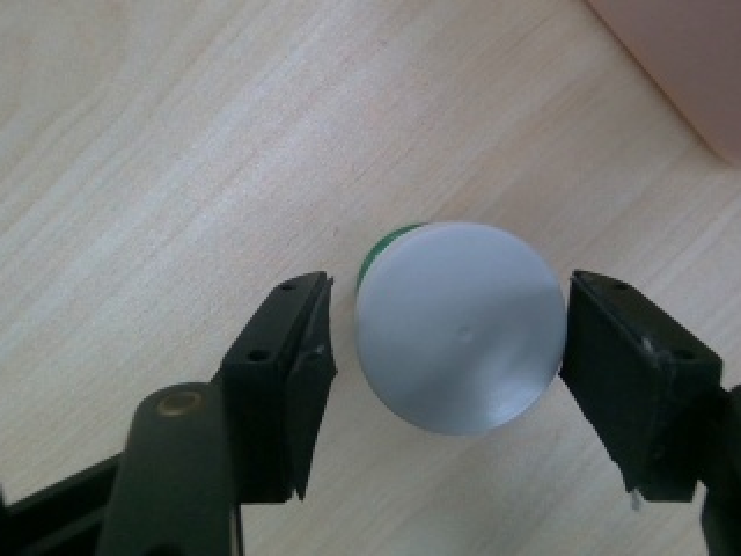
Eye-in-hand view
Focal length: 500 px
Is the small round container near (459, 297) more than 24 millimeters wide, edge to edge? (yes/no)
yes
